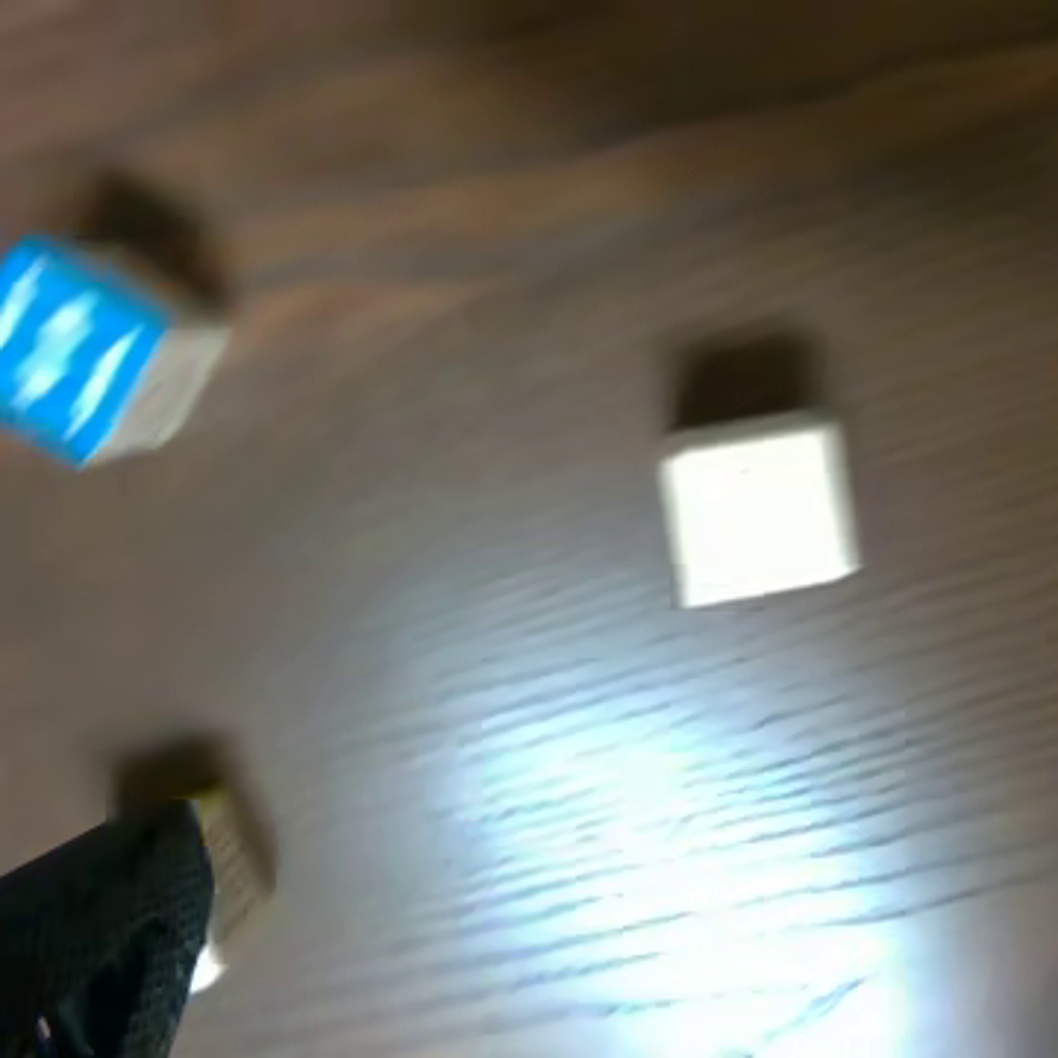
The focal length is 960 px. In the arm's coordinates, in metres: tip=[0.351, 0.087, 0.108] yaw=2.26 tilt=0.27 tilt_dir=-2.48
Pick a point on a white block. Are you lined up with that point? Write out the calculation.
White block: at (756, 506)
Spot straight below the gripper: (660, 598)
Error right in the picture ~ 0.018 m
Error up in the picture ~ 0.025 m
Picture right, in the arm's axes = (cos(yaw), sin(yaw)) = (cos(2.26), sin(2.26)) = (-0.636, 0.772)
Picture up, in the arm's axes = (-sin(yaw), cos(yaw)) = (-0.772, -0.636)
Move = error right * picture right + error up * picture up = 0.018 * (-0.636, 0.772) + 0.025 * (-0.772, -0.636) = (-0.031, -0.002) m
New position = tip + move = (0.351, 0.087) + (-0.031, -0.002) = (0.320, 0.085) m
Distance to move = sqrt((-0.031)**2 + (-0.002)**2) = 0.031 m
Lined up (within 0.02 m)? 0.031 >= 0.02, so no
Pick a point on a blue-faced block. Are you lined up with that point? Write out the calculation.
Blue-faced block: at (77, 348)
Spot straight below the gripper: (660, 598)
Error right in the picture ~ -0.107 m
Error up in the picture ~ 0.054 m
Picture right, in the arm's axes = (cos(yaw), sin(yaw)) = (cos(2.26), sin(2.26)) = (-0.636, 0.772)
Picture up, in the arm's axes = (-sin(yaw), cos(yaw)) = (-0.772, -0.636)
Move = error right * picture right + error up * picture up = -0.107 * (-0.636, 0.772) + 0.054 * (-0.772, -0.636) = (0.026, -0.117) m
New position = tip + move = (0.351, 0.087) + (0.026, -0.117) = (0.377, -0.030) m
Distance to move = sqrt(0.026**2 + (-0.117)**2) = 0.120 m
Lined up (within 0.02 m)? 0.120 >= 0.02, so no
